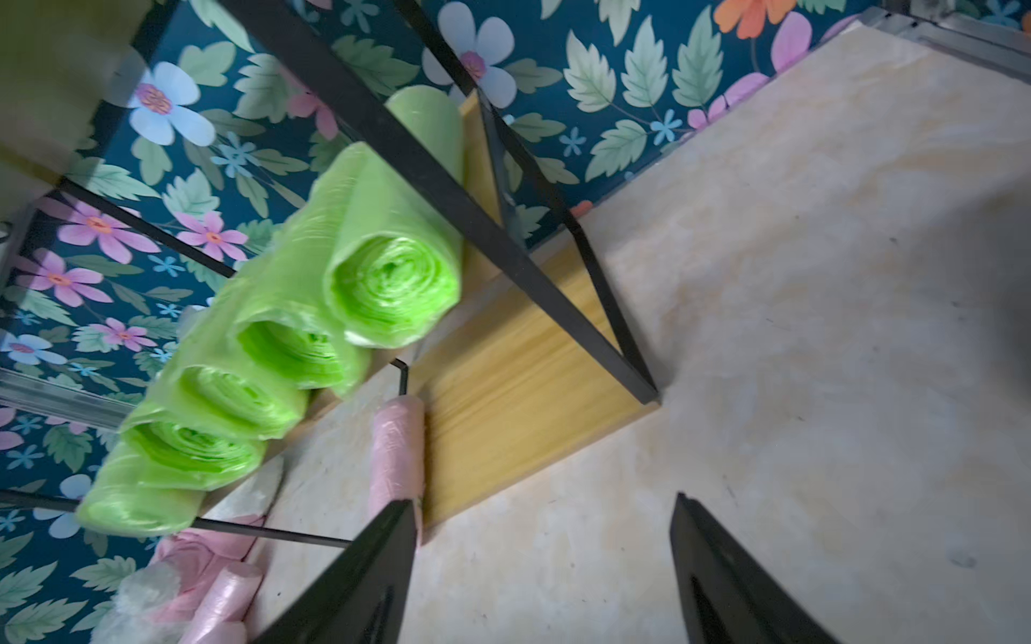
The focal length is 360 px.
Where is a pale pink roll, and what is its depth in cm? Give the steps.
Pixel: (399, 427)
Endpoints: (371, 462), (423, 466)
Apparent size = √((423 − 371)² + (466 − 462)²) = 52 px
Physical size ≈ 4.8 cm
Distance from the camera = focal length × physical size / apparent size = 360 × 4.8 / 52 = 33.2 cm
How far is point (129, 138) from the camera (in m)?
0.361
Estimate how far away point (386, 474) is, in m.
0.322
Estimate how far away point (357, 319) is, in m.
0.139
